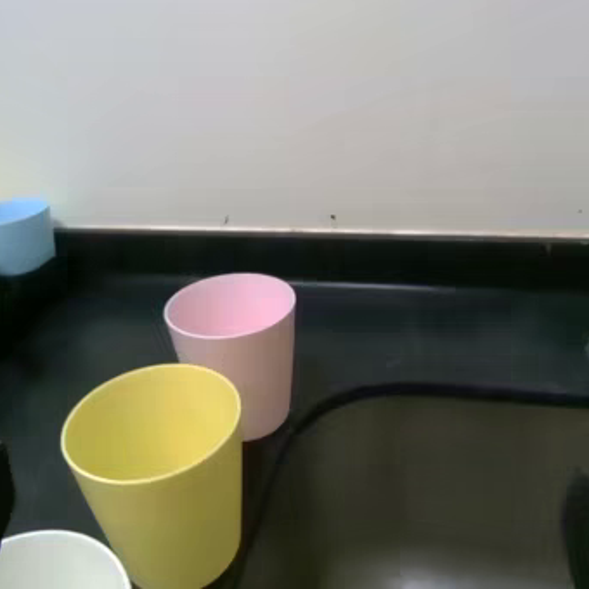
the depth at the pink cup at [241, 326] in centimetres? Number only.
35.6
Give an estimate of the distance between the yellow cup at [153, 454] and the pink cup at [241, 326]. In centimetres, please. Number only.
10.3
